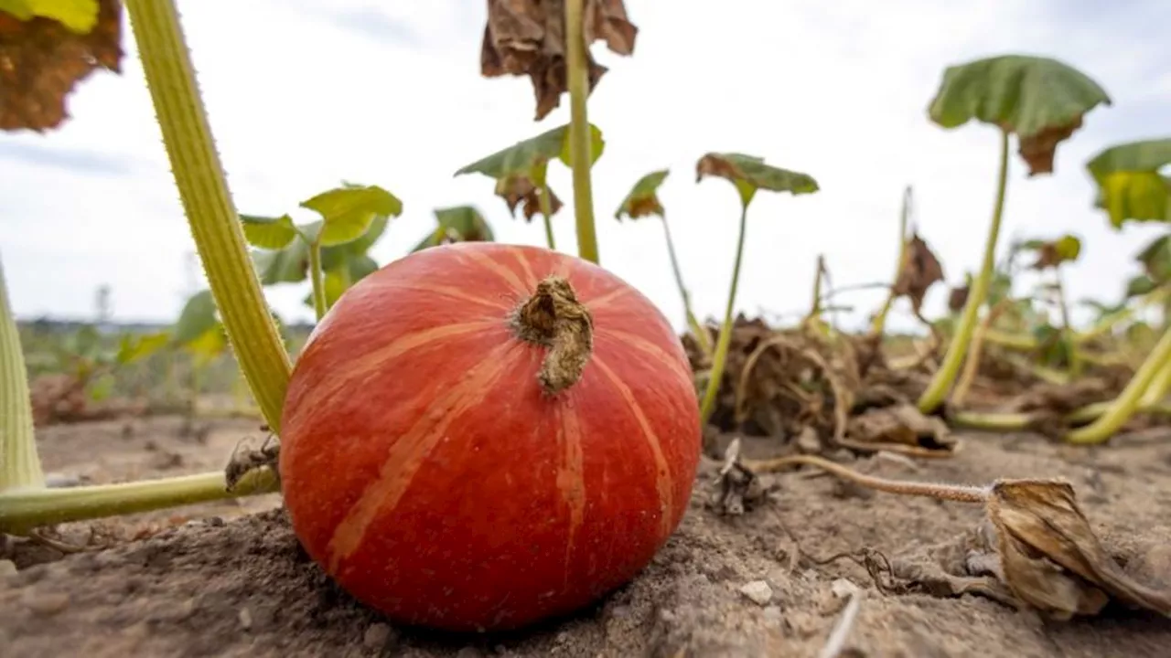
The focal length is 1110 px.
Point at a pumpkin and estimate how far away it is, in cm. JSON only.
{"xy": [486, 436], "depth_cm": 49.3}
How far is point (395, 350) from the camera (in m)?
0.517
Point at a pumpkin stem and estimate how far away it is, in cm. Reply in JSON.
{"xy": [556, 333], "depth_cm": 50.7}
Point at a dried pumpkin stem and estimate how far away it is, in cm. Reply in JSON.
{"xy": [876, 482], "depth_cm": 62.5}
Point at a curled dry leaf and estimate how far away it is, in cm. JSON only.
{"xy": [917, 271], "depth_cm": 90.7}
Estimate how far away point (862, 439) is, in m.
0.868
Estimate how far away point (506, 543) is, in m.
0.493
